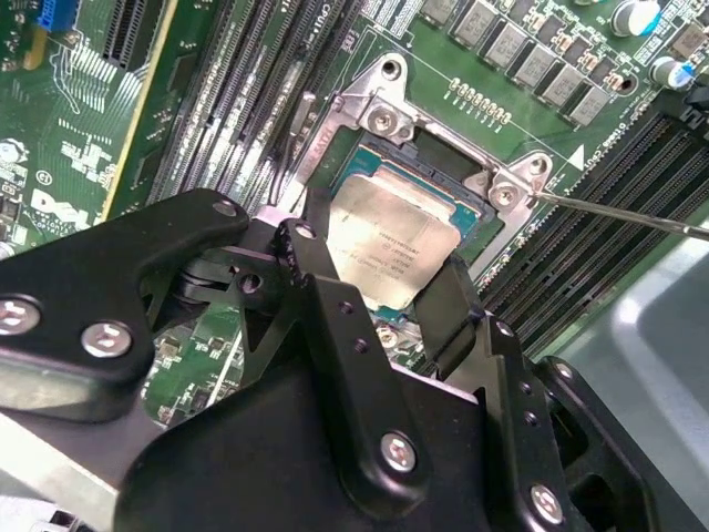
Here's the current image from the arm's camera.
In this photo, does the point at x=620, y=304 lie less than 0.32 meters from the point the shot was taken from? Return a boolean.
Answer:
True
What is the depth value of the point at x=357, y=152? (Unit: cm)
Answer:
13.4 centimeters from the camera.
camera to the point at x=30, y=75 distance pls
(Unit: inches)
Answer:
It's 5.1 inches away.
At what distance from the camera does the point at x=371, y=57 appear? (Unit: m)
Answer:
Around 0.126 meters.
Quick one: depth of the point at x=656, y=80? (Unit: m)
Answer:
I'd estimate 0.126 meters.
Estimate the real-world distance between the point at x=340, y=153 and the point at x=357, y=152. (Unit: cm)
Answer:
Roughly 0.8 centimeters in a straight line.
